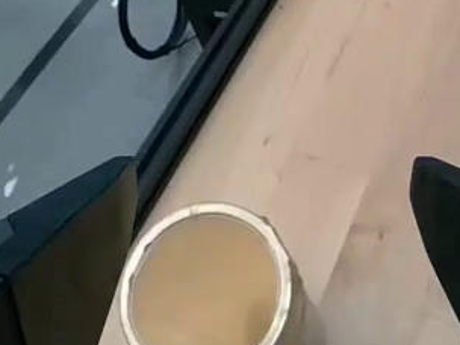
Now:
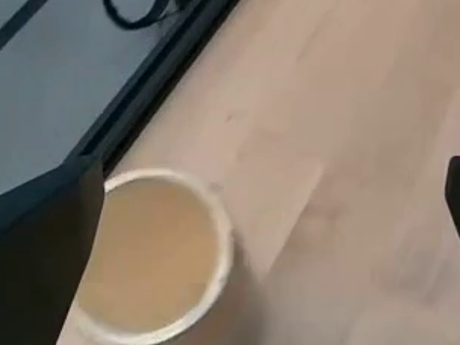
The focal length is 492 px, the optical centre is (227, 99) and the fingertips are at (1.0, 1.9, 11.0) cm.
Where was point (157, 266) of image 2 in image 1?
[217, 304]
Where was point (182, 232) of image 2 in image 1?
[240, 268]
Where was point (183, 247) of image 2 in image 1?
[243, 283]
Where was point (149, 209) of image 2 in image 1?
[203, 248]
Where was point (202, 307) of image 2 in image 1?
[267, 343]
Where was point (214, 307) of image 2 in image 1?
[278, 341]
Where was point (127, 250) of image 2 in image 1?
[186, 290]
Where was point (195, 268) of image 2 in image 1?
[257, 303]
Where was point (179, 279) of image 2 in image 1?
[240, 317]
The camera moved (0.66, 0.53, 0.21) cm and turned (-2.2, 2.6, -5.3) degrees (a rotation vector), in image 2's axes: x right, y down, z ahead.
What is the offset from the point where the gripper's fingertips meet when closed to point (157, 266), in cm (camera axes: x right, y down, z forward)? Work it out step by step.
Same point in image 1: (217, 304)
Lens distortion: small
Corrected for the turn = (217, 304) rotated by (2.2, -2.6, 5.3) degrees = (177, 280)
Parallax in x = 177 - 157 = 20 px
Pixels from centre = 177 - 227 = -50 px
Depth = (focal length * move right - pixels from centre * move ahead) / parallax = (492 * 0.66 - (-50) * 0.21) / 20 = (324.72 - (-10.5)) / 20 = 335.22 / 20 = 16.8 cm
Right of the camera = (x - centre x) * depth / focal length = (157 - 227) * 16.8 / 492 = -2.4 cm
Down from the camera = (y - centre y) * depth / focal length = (266 - 99) * 16.8 / 492 = 5.7 cm
From the fingertips = (right, down, depth) - fingertips = (-2.4, 5.7, 16.8) - (1.0, 1.9, 11.0) = (-3.4, 3.8, 5.8) cm
Between the fingers? no
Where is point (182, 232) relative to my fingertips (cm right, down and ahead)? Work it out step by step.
Same point in image 1: (240, 268)
Lens distortion: small
Corrected for the turn = (240, 268) rotated by (2.2, -2.6, 5.3) degrees = (203, 247)
Parallax in x = 203 - 182 = 21 px
Pixels from centre = 203 - 227 = -24 px
Depth = (focal length * move right - pixels from centre * move ahead) / parallax = (492 * 0.66 - (-24) * 0.21) / 21 = (324.72 - (-5.04)) / 21 = 329.76 / 21 = 15.7 cm
Right of the camera = (x - centre x) * depth / focal length = (182 - 227) * 15.7 / 492 = -1.4 cm
Down from the camera = (y - centre y) * depth / focal length = (232 - 99) * 15.7 / 492 = 4.2 cm
From the fingertips = (right, down, depth) - fingertips = (-1.4, 4.2, 15.7) - (1.0, 1.9, 11.0) = (-2.4, 2.3, 4.7) cm
Between the fingers? no
